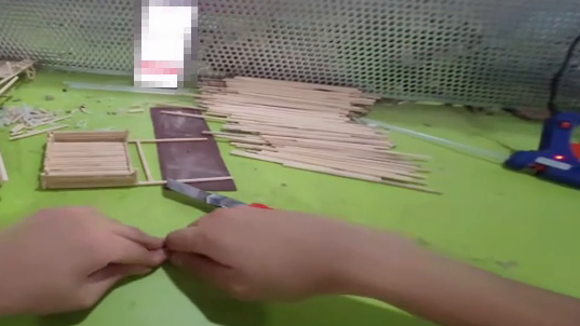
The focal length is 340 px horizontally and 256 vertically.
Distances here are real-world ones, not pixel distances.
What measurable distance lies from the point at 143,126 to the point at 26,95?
203mm

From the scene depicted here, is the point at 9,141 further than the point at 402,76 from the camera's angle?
No

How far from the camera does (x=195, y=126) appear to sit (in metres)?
0.46

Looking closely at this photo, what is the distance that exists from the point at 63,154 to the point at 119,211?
11.3cm

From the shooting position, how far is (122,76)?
54.7cm

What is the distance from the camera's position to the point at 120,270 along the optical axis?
212 mm

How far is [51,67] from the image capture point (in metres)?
0.49

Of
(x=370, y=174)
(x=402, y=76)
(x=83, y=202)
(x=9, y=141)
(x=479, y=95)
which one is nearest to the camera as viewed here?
(x=83, y=202)

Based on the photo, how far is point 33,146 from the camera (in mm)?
319

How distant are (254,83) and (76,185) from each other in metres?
0.39

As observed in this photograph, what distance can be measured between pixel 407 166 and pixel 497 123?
313 mm

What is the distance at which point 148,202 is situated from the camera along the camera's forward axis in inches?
12.22

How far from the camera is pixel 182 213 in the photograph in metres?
0.31

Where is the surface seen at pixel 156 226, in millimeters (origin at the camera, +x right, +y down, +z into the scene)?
(-112, 77, 291)

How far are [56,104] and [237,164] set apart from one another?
280 mm

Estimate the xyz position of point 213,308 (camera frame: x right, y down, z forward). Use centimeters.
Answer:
(-5.0, 13.7, 24.1)

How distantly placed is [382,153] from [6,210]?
45.4 cm

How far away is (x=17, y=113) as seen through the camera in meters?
0.34

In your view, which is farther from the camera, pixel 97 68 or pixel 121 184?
pixel 97 68

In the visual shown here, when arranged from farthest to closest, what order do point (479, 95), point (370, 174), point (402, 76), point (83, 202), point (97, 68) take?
point (479, 95), point (402, 76), point (97, 68), point (370, 174), point (83, 202)

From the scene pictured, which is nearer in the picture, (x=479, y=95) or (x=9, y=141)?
(x=9, y=141)

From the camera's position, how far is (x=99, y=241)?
181 millimetres

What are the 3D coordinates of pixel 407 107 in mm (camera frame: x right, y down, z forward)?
(180, -127, 737)
